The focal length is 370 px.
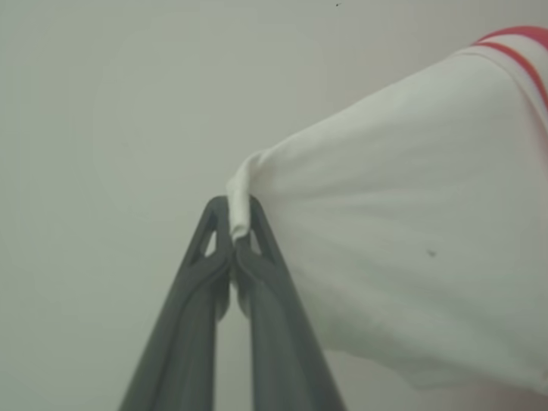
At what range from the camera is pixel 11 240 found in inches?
12.12

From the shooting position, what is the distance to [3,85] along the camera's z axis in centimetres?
29.7

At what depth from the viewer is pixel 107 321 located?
0.34 metres

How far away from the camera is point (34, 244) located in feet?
1.02

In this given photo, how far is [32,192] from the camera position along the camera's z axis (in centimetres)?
31.2
